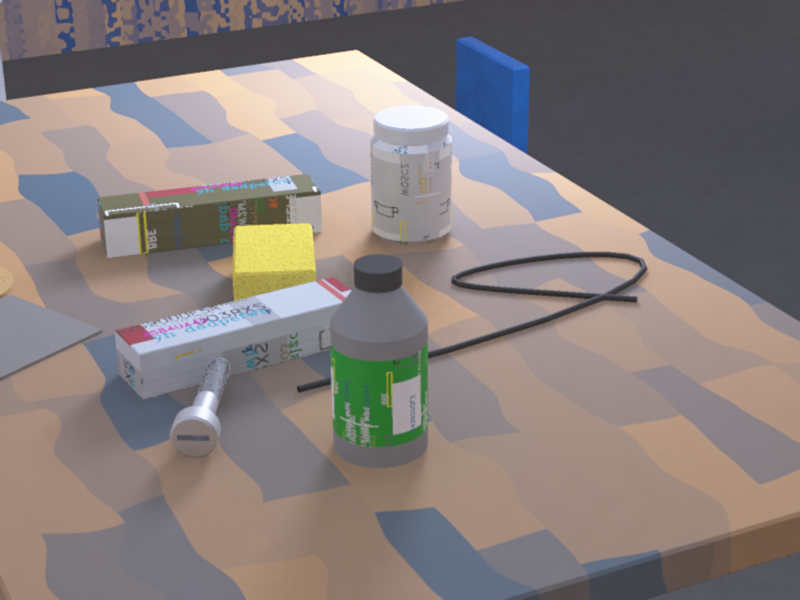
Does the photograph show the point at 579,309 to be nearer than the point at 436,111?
Yes

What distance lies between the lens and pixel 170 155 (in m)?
1.56

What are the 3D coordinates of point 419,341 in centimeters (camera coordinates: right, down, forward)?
(1.2, 2.5, 101.4)

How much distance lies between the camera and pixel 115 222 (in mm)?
1329

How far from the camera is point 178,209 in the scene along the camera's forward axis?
4.397ft

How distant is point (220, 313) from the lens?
116.2 cm

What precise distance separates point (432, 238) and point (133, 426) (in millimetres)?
362

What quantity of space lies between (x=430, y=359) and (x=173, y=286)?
9.32 inches

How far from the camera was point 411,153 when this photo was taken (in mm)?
1320

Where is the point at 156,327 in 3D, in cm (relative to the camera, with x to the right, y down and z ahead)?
(-16.9, 1.9, 114.3)

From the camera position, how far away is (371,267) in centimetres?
100.6

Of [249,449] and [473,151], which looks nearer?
[249,449]

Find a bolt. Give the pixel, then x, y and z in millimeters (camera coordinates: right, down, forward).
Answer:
(200, 419), at (-125, 75, 1037)

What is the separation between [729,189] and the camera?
3.22 metres

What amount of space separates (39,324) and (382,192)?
0.983ft

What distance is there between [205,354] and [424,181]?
0.28m

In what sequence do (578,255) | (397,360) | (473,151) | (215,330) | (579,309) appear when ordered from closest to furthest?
(397,360)
(215,330)
(579,309)
(578,255)
(473,151)

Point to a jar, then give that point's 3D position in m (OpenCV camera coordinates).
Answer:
(411, 175), at (0.009, -0.100, 1.327)

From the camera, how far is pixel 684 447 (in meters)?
1.06
